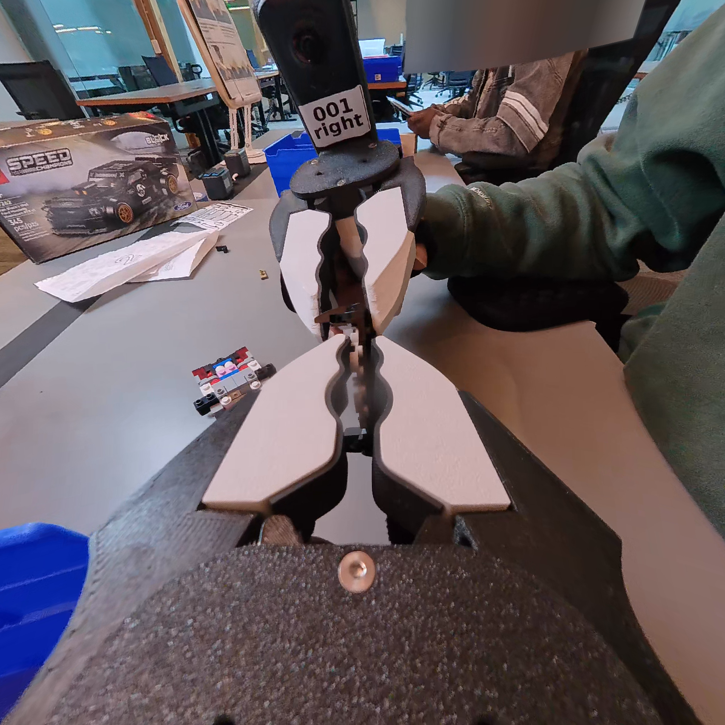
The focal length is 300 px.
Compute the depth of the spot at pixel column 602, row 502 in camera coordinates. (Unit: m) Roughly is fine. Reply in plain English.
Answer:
The camera is 0.19 m from the spot at pixel column 602, row 502.
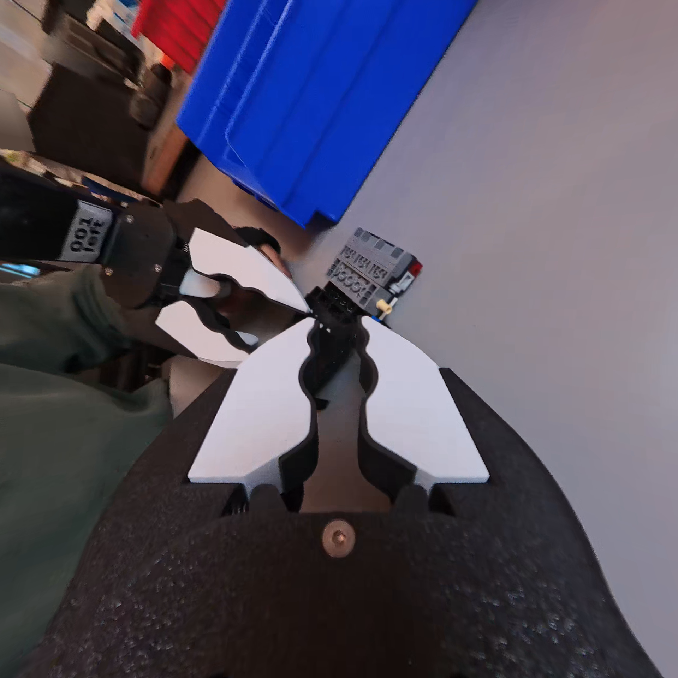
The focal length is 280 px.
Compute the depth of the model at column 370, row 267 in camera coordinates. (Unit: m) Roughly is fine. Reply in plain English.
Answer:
The camera is 0.17 m from the model at column 370, row 267.
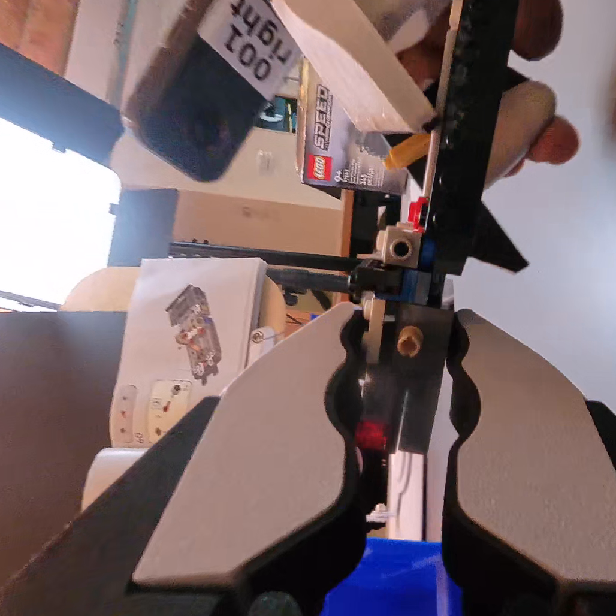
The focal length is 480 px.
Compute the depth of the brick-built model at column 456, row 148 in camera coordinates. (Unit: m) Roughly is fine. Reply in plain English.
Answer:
The camera is 0.10 m from the brick-built model at column 456, row 148.
